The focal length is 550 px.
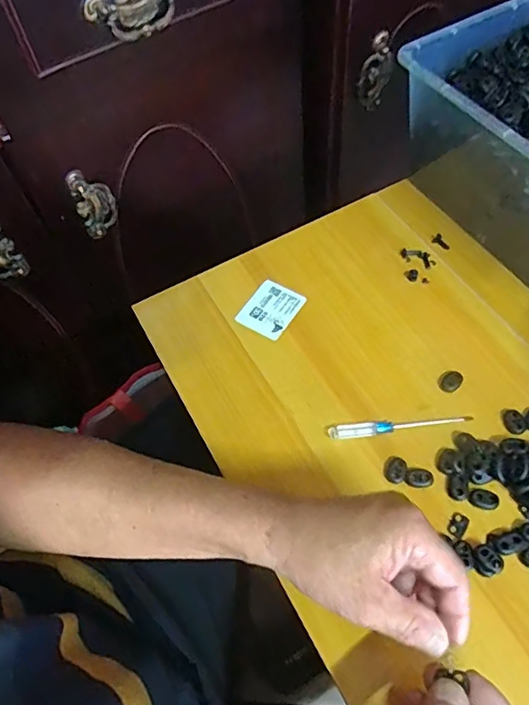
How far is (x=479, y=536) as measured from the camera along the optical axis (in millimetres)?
417

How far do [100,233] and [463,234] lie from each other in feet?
1.33

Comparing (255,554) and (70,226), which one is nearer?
(255,554)

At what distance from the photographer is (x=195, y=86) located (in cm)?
58.0

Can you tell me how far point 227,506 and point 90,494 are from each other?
0.09 meters

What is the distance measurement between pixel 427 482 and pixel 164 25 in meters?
0.46

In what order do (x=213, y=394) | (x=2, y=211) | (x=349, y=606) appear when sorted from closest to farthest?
(x=349, y=606), (x=213, y=394), (x=2, y=211)

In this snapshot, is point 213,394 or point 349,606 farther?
point 213,394

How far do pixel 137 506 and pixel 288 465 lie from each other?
0.511 ft

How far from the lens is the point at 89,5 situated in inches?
17.49

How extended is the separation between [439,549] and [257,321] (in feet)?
0.95

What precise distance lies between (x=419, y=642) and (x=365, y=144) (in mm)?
589

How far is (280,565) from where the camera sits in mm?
320

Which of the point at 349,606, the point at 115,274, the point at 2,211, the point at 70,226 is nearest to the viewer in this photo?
the point at 349,606

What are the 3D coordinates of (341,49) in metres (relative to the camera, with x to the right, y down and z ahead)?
(0.082, -0.326, 0.587)

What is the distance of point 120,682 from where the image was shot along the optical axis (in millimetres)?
334

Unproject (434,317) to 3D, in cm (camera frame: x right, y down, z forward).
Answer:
(16.5, -3.4, 52.9)

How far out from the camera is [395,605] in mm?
310

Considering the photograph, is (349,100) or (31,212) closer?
(31,212)

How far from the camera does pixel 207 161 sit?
640 millimetres

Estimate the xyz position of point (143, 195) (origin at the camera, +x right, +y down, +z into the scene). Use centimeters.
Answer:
(-14.1, -18.3, 63.5)

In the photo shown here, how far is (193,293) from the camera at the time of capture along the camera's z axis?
55.7 centimetres

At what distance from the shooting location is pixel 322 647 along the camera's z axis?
0.38 m
